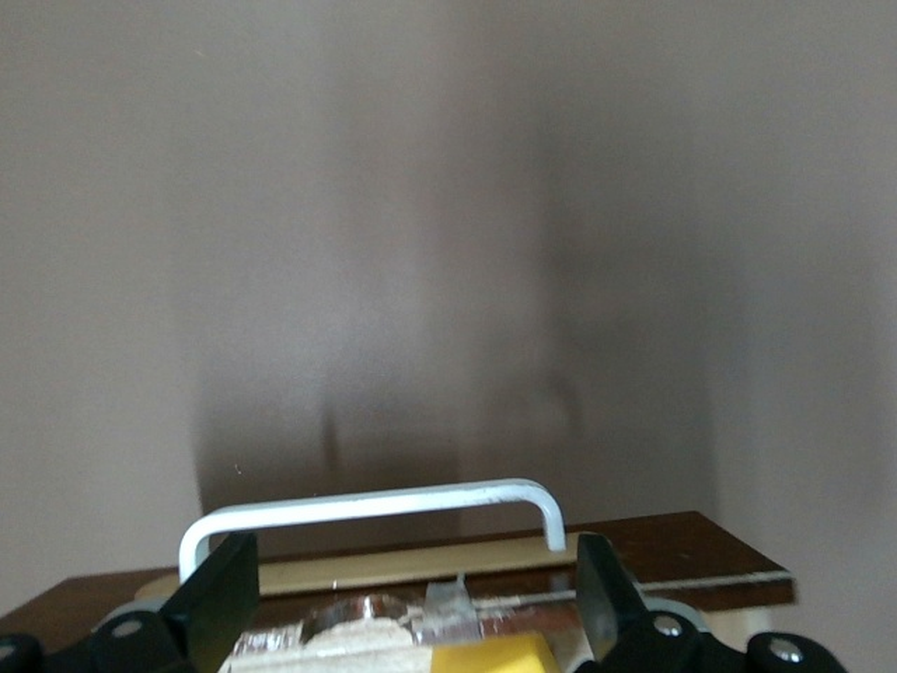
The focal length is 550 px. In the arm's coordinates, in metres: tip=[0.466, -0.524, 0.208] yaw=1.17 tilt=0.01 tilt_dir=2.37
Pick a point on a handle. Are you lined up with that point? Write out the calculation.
Handle: pixel (453, 497)
Going straight down, the gripper lands at: (437, 409)
Gap right in the picture ≈ 0.010 m
Gap up in the picture ≈ -0.012 m
Picture right, in the arm's axes = (cos(yaw), sin(yaw)) = (cos(1.17), sin(1.17)) = (0.390, 0.921)
Picture up, in the arm's axes = (-sin(yaw), cos(yaw)) = (-0.921, 0.390)
Move = gap right · picture right + gap up · picture up = 0.010 · (0.390, 0.921) + (-0.012) · (-0.921, 0.390) = (0.015, 0.005) m
New position = tip + move = (0.466, -0.524) + (0.015, 0.005) = (0.481, -0.519) m
Distance to move = √(0.015² + 0.005²) = 0.016 m
Lined up (within 0.02 m)? 0.016 < 0.02, so yes
